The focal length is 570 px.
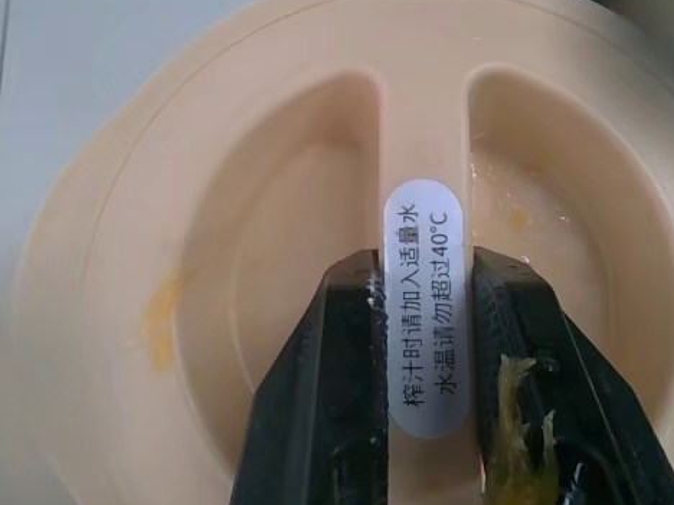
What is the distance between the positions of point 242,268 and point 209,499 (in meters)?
0.043

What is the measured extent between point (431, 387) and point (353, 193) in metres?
0.047

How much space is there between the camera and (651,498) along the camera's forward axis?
5.7cm

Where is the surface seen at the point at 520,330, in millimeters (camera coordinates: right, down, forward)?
(24, 10, 73)

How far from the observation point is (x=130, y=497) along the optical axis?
0.314 ft

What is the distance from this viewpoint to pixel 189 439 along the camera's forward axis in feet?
0.319

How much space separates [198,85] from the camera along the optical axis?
0.109 metres

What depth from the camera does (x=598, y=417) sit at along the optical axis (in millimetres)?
63

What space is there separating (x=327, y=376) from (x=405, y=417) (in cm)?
2.7

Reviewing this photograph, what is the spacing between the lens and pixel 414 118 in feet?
0.334

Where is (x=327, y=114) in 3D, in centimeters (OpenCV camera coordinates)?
(-0.2, -2.8, 11.4)

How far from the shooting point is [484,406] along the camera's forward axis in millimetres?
81

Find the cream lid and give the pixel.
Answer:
[268, 207]

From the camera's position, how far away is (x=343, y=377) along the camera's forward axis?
6.8cm

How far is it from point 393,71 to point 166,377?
0.069m
